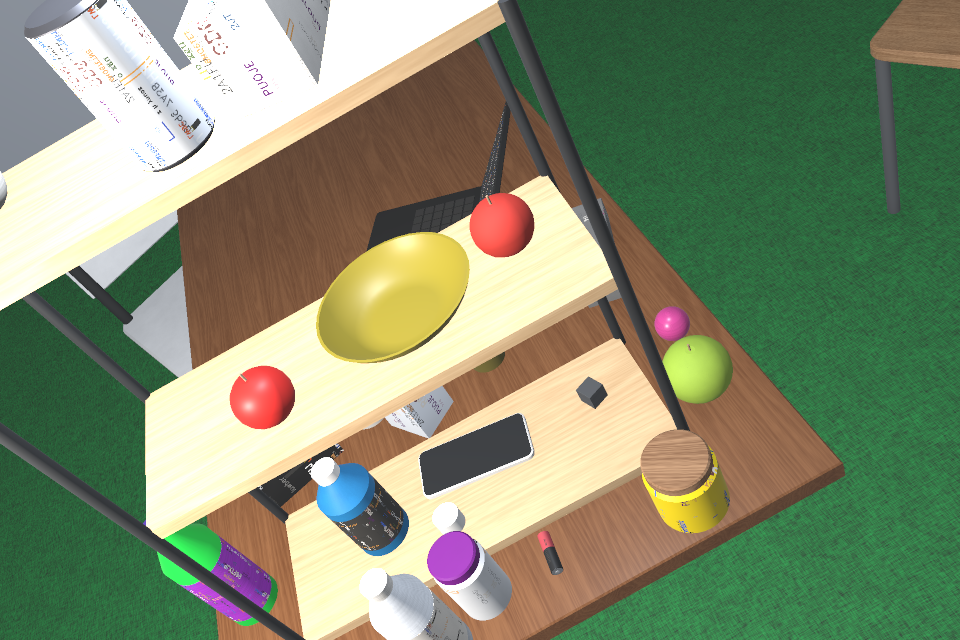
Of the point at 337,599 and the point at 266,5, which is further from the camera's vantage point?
the point at 337,599

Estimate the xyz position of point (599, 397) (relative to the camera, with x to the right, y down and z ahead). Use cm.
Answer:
(14.7, 9.5, 103.7)

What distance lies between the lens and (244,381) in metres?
0.79

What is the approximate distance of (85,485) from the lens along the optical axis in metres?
0.73

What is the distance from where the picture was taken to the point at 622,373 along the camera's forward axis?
1060 millimetres

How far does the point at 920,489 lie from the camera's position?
1.55 meters

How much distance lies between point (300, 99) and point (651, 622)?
1.31 meters

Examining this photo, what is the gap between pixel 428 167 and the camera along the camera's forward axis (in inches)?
61.65

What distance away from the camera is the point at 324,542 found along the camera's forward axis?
3.524 feet

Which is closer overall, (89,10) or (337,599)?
(89,10)

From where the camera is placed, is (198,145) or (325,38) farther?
(325,38)

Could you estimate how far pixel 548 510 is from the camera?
97.5 cm

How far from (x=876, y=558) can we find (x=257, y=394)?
1217 mm

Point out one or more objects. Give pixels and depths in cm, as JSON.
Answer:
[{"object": "can", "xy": [122, 78], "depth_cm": 55.8}]

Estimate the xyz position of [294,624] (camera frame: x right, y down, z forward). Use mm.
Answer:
(-226, 372, 1031)

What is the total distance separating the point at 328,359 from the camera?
0.85m

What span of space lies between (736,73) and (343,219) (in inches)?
60.33

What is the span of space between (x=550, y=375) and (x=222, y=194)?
1020 millimetres
